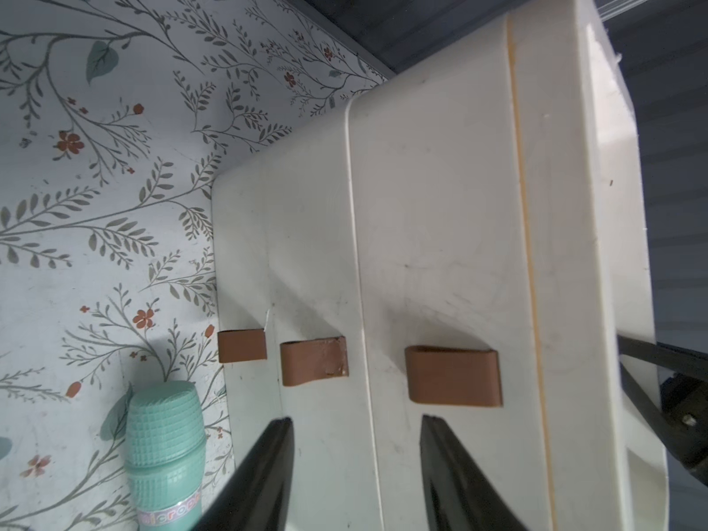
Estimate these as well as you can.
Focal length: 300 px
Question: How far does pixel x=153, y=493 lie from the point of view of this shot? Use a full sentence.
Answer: The distance from the camera to pixel x=153, y=493 is 172 millimetres.

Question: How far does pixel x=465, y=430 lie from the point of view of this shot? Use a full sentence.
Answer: The distance from the camera to pixel x=465, y=430 is 125 millimetres.

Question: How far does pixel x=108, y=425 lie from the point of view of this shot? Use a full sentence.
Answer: The distance from the camera to pixel x=108, y=425 is 190 millimetres.

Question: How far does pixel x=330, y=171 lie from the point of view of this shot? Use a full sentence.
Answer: The distance from the camera to pixel x=330, y=171 is 163 millimetres.

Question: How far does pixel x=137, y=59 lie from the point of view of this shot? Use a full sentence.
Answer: The distance from the camera to pixel x=137, y=59 is 218 millimetres.

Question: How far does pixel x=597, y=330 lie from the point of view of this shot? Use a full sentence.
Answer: The distance from the camera to pixel x=597, y=330 is 97 millimetres.

